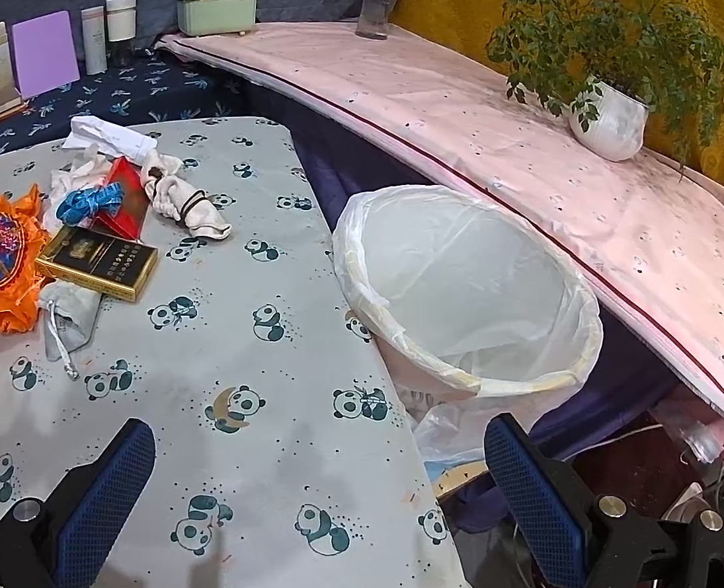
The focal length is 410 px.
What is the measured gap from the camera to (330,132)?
77.0 centimetres

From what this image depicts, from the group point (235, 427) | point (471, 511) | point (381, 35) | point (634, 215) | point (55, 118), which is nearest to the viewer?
point (235, 427)

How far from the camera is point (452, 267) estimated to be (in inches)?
19.25

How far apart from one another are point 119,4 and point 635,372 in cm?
134.1

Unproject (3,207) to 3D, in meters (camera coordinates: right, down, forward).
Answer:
(-0.307, -0.080, 0.249)

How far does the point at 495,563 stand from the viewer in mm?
825

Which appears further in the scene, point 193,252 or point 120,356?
point 193,252

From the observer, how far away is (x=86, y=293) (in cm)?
25.9

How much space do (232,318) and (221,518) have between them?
0.471 ft

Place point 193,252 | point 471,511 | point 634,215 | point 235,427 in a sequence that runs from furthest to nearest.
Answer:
point 471,511 > point 634,215 > point 193,252 > point 235,427

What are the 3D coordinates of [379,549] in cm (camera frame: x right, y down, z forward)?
(1.2, 13.7, 19.1)

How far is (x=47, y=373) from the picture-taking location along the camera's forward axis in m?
0.22

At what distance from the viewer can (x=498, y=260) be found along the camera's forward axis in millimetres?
459

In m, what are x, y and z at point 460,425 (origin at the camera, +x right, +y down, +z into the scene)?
(0.079, 0.101, 0.304)

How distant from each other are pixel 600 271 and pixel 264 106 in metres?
0.79

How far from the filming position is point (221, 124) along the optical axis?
1.713ft

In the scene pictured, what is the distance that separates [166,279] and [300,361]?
131 millimetres

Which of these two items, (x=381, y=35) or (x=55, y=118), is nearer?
(x=55, y=118)

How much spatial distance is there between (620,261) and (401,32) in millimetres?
1111

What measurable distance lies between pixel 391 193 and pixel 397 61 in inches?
24.11

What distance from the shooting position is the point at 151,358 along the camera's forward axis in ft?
0.82

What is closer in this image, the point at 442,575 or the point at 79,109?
the point at 442,575

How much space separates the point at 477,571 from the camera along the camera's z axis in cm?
81.0
